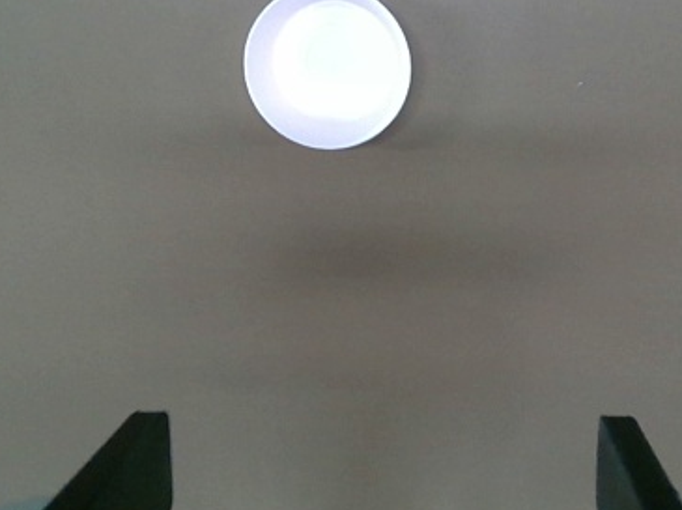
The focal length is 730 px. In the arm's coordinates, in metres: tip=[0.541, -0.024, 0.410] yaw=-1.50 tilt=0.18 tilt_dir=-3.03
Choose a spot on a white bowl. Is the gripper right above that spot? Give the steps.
White bowl: at (326, 49)
Spot straight below the gripper: (415, 96)
Error right in the image ≈ -0.067 m
Error up in the image ≈ 0.038 m
Image right, in the arm's axes = (cos(yaw), sin(yaw)) = (cos(-1.50), sin(-1.50)) = (0.071, -0.997)
Image up, in the arm's axes = (-sin(yaw), cos(yaw)) = (0.997, 0.071)
Move = error right × image right + error up × image up = -0.067 × (0.071, -0.997) + 0.038 × (0.997, 0.071) = (0.033, 0.069) m
Goal = tip + move = (0.541, -0.024) + (0.033, 0.069) = (0.574, 0.045) m
Length of the move = √(0.033² + 0.069²) = 0.076 m
Lined up (within 0.02 m)? 0.076 ≥ 0.02, so no
